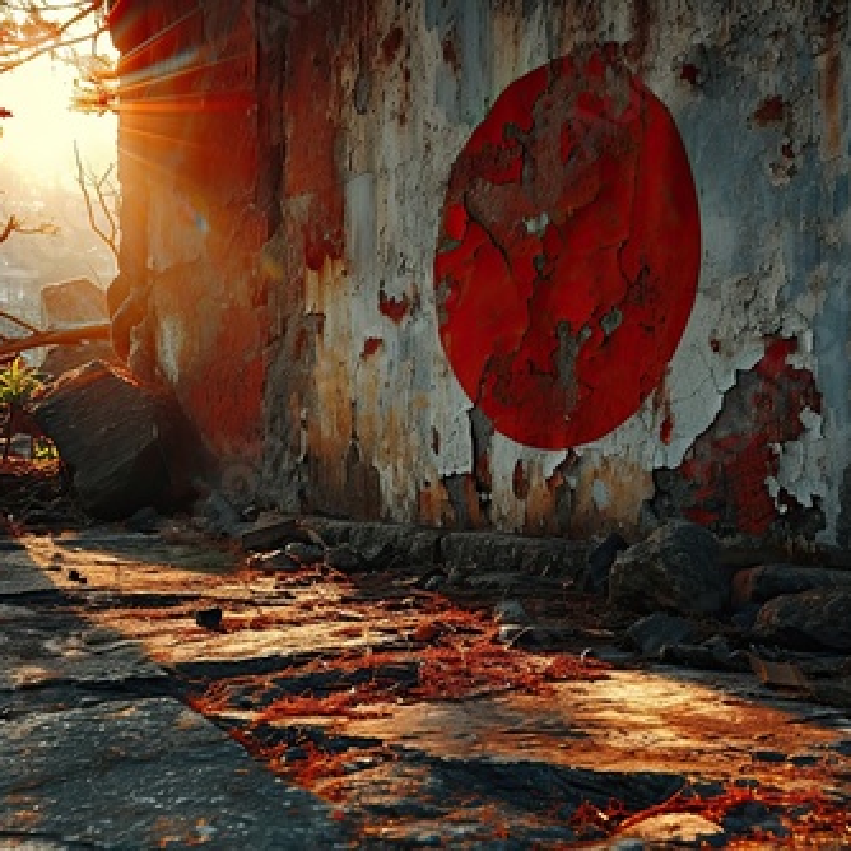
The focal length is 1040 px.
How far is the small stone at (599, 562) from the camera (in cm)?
261.5
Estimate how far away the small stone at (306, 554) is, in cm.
354.3
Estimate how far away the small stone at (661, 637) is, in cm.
204.5
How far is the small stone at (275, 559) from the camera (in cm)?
347.9
